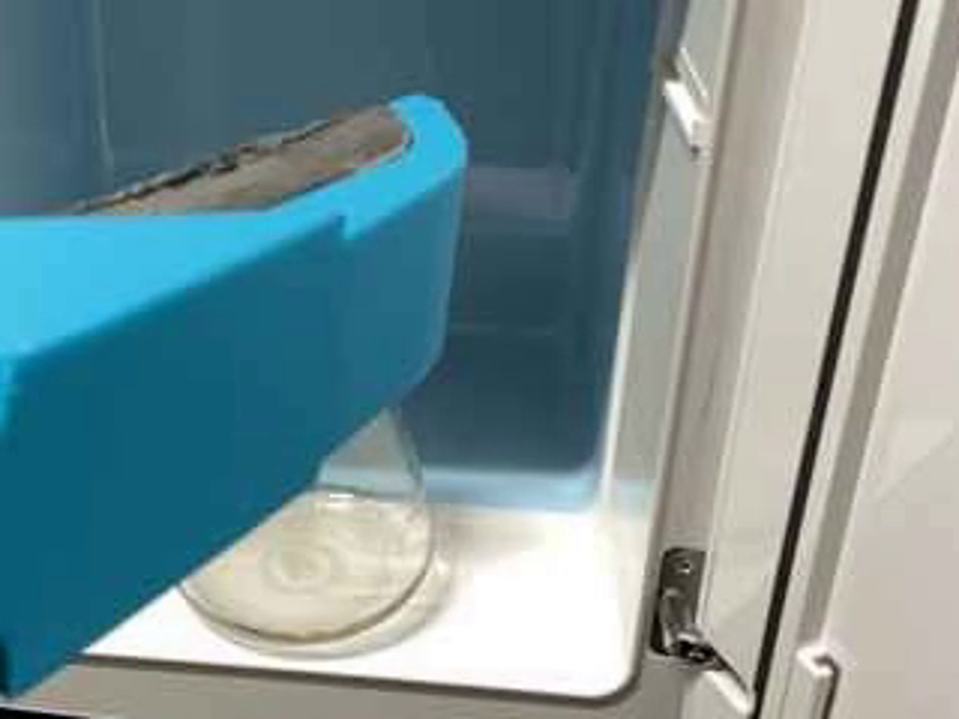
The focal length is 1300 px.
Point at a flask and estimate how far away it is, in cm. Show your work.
Pixel: (322, 573)
Endpoints: (252, 646), (425, 498)
Size in the image = √((425 - 252)² + (646 - 498)²) = 228 px
Physical size ≈ 6.9 cm
Distance from the camera = focal length · physical size / size in the image = 1300 · 6.9 / 228 = 39.3 cm
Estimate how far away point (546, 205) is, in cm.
51.5
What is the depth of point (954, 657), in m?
0.253
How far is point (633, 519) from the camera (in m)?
0.358
